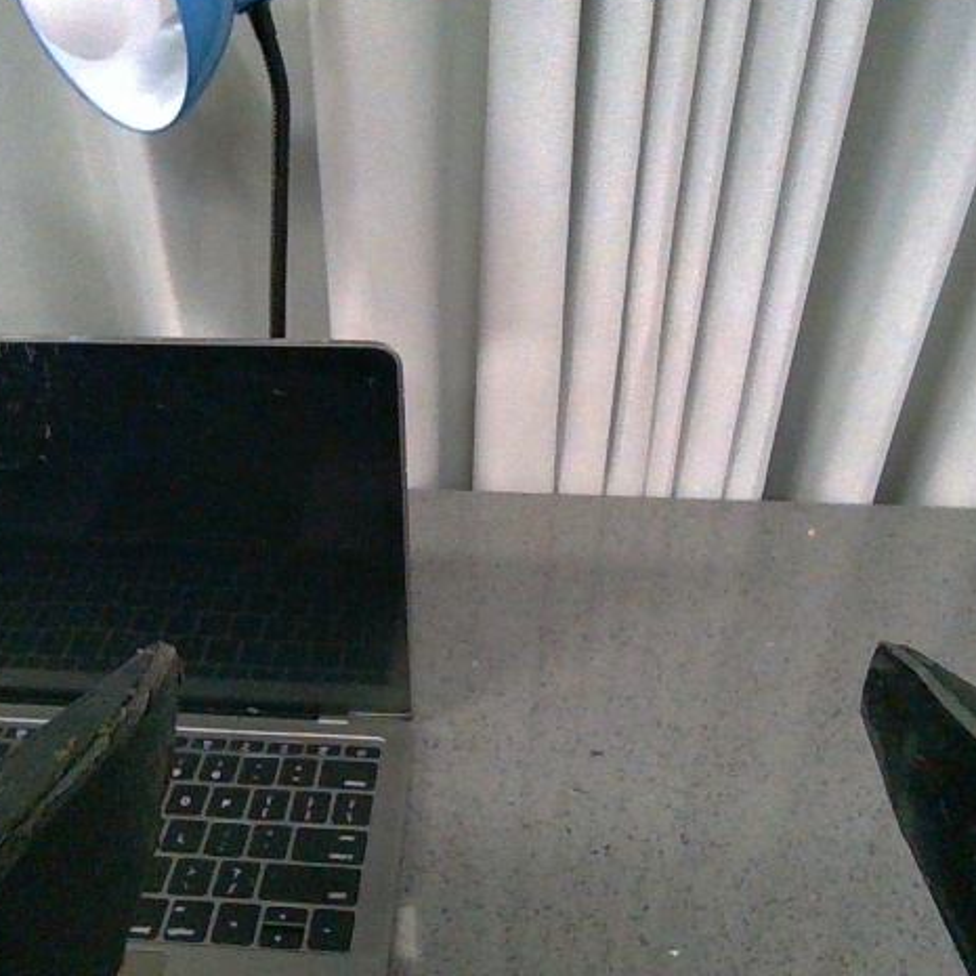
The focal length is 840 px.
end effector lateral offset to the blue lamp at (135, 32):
left 14.2 cm
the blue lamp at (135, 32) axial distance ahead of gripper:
33.4 cm
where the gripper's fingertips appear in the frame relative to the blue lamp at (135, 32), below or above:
below
